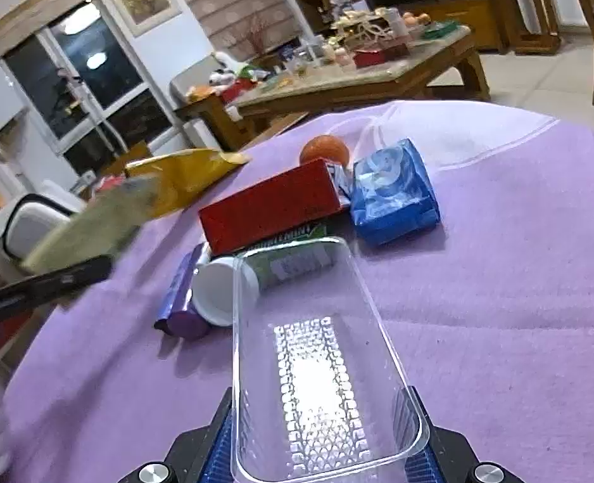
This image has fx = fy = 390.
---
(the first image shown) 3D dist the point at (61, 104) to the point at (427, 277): 147.0 inches
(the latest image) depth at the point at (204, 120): 120.9 inches
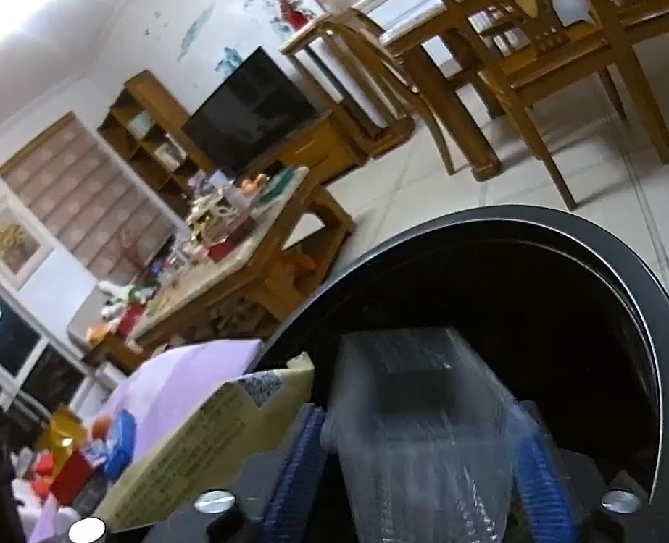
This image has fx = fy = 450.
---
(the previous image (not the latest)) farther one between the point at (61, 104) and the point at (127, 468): the point at (61, 104)
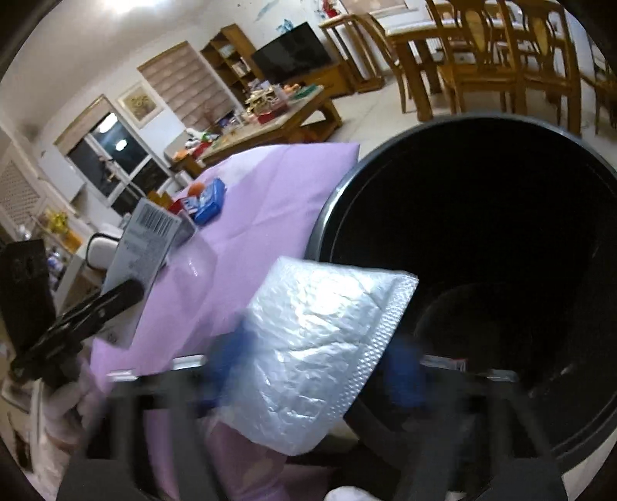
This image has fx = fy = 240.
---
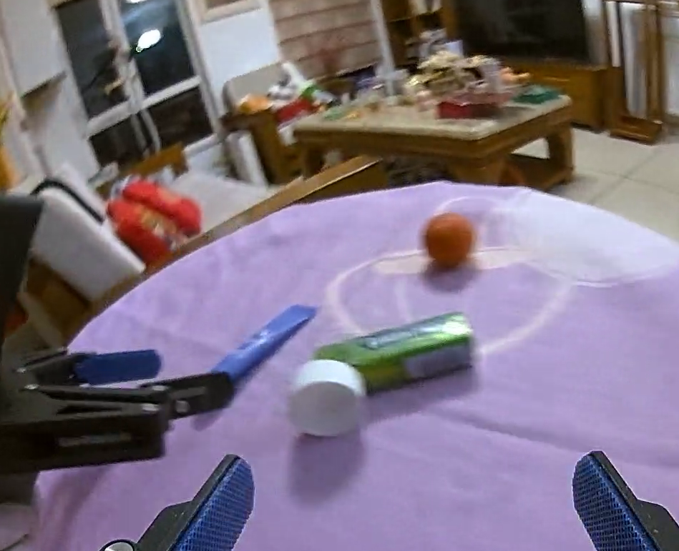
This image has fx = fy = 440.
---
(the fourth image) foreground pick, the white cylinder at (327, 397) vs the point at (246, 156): the white cylinder at (327, 397)
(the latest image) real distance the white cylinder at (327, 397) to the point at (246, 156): 119.7 inches
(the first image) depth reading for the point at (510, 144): 9.1 inches
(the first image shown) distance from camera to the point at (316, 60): 86.8 inches
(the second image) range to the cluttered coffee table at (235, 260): 75.1 inches
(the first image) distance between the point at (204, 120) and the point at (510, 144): 122.8 inches
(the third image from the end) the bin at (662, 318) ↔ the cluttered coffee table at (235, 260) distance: 73.4 inches
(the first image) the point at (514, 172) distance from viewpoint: 8.3 inches
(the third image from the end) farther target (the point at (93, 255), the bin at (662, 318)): the point at (93, 255)
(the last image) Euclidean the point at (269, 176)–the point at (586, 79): 91.6 inches
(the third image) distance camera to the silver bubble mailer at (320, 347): 3.0 inches
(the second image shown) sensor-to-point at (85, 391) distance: 133.6 inches
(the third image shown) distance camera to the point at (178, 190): 128.8 inches
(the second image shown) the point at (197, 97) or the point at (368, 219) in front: the point at (368, 219)
